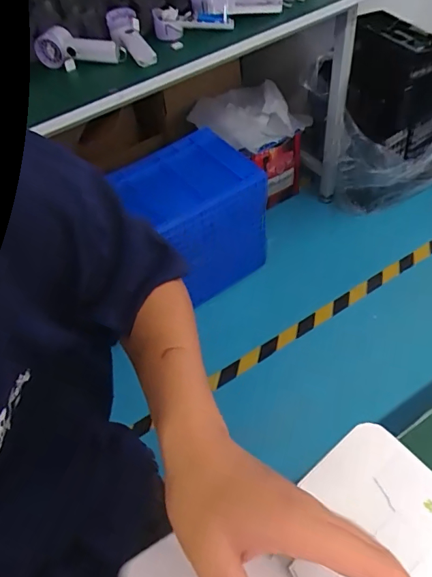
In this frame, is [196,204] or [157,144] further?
[157,144]

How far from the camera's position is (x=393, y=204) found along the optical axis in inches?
61.68

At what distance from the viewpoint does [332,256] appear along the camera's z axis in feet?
4.892

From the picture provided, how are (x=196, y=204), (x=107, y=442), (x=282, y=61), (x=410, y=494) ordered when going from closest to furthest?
(x=410, y=494)
(x=107, y=442)
(x=196, y=204)
(x=282, y=61)

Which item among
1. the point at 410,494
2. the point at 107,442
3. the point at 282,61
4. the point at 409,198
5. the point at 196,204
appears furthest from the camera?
the point at 409,198

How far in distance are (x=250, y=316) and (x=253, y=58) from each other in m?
0.861

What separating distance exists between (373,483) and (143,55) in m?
0.834

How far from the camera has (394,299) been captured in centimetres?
134.7

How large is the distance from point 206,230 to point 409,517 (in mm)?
949

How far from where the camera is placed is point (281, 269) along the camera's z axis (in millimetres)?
1449

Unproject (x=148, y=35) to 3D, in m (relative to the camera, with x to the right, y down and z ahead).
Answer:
(-0.138, -0.521, 0.901)

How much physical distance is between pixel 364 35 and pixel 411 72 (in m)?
0.218

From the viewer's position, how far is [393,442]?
372 mm

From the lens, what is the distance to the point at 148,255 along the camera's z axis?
408mm

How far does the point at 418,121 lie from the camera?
1.352 m

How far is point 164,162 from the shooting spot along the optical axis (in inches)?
50.13

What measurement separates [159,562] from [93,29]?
937 mm

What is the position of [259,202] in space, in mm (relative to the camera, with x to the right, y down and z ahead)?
(127, -254, 1290)

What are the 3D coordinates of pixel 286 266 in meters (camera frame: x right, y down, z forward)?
(0.235, -0.074, 1.459)

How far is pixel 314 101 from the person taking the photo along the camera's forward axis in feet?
4.688

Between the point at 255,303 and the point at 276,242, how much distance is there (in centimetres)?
25.6

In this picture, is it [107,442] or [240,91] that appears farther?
[240,91]

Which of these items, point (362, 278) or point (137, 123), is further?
point (137, 123)
